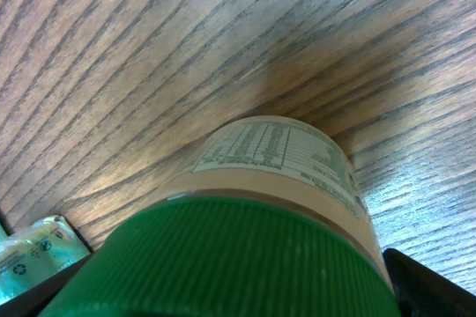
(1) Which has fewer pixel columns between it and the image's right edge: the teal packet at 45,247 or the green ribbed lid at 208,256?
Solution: The green ribbed lid
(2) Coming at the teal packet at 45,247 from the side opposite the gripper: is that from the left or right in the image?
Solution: Left
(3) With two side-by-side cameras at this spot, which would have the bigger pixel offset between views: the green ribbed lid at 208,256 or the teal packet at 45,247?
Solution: The green ribbed lid
